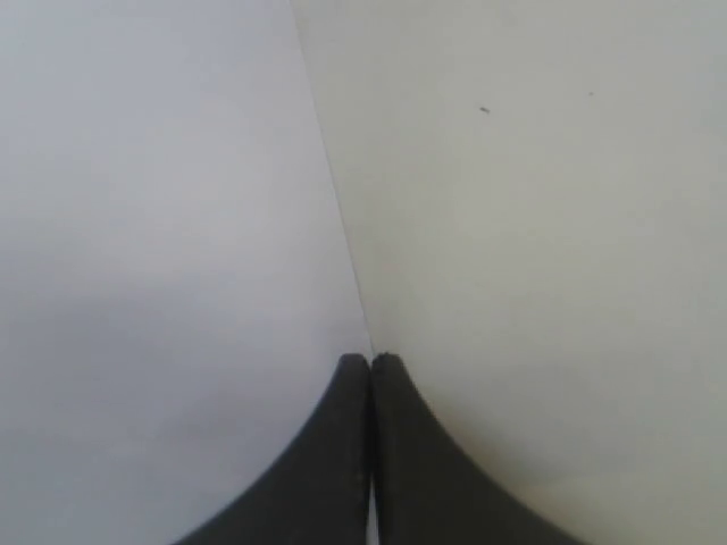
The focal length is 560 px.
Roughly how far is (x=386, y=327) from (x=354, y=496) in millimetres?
65

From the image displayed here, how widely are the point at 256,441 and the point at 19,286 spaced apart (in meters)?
0.07

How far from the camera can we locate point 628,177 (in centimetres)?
13.5

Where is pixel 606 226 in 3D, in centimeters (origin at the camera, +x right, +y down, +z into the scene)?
(5.8, -0.5, 13.3)

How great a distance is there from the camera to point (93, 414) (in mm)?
128

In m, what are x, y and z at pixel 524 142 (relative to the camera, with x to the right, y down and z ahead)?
(0.040, -0.026, 0.138)

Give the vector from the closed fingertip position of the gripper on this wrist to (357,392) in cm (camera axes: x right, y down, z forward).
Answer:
(-0.3, -0.7, -2.2)

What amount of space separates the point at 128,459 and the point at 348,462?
7.3 centimetres

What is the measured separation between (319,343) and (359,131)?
0.05 m

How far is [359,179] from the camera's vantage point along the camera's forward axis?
138 mm

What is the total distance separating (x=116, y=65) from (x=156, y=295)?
0.06m

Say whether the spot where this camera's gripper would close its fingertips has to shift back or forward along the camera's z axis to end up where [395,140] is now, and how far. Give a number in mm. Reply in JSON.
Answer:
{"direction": "forward", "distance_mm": 20}

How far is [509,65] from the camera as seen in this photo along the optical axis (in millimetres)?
142

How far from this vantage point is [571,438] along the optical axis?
0.411 ft

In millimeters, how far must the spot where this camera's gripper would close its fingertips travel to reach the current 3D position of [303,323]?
24

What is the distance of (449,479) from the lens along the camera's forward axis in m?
0.07

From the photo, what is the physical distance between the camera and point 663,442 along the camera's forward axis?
0.12m

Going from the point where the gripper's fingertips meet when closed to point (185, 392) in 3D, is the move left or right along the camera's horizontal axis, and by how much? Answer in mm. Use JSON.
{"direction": "left", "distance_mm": 42}

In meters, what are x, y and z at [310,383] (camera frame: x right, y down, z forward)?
(-0.012, 0.031, 0.129)

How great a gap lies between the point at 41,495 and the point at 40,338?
0.113 feet

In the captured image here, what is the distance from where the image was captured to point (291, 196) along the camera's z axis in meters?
0.14

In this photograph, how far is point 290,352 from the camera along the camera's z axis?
130 mm
